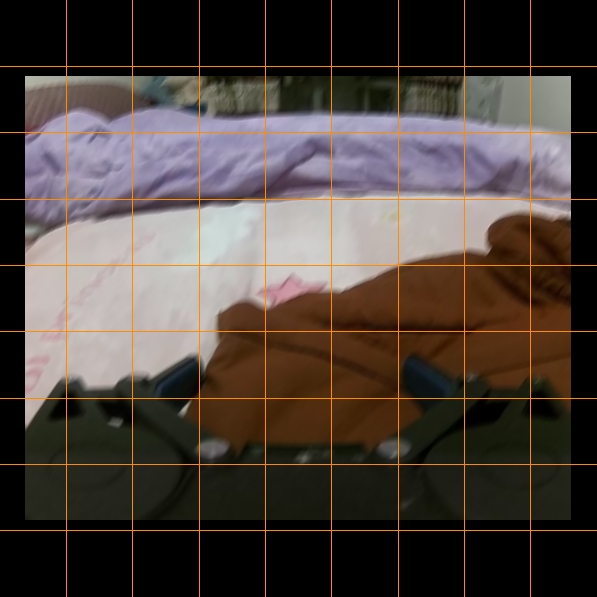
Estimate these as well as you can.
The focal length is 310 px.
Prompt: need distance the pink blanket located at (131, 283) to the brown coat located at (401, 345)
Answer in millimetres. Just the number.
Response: 255

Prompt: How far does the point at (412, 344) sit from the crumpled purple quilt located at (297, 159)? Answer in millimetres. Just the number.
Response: 390

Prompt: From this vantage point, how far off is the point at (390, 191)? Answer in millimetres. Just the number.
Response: 449

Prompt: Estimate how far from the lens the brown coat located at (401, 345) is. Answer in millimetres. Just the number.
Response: 167

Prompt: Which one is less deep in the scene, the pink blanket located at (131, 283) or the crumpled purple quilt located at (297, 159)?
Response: pink blanket

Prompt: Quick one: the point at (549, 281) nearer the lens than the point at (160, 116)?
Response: Yes

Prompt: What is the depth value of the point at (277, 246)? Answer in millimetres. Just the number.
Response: 320

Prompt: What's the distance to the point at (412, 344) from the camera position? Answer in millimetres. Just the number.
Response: 167

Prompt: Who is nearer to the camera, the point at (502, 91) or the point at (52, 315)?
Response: point at (52, 315)

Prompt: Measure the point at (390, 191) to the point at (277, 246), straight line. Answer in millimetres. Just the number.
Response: 239

